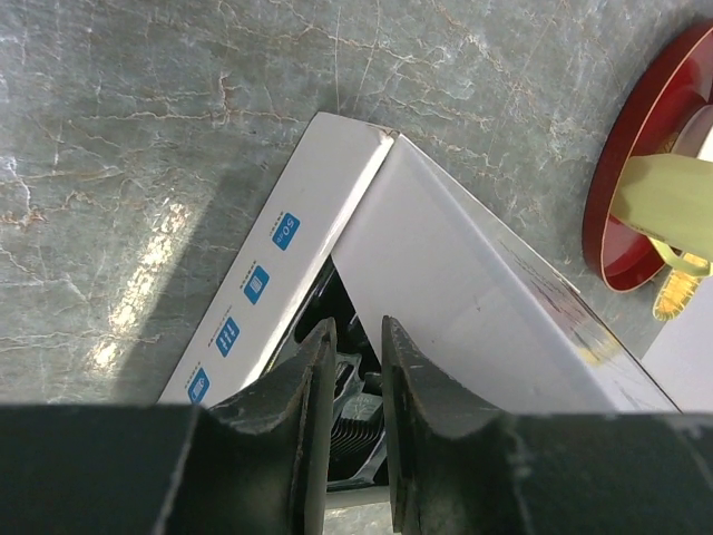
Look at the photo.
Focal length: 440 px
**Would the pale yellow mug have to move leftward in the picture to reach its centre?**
yes

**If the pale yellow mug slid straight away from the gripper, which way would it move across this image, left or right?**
right

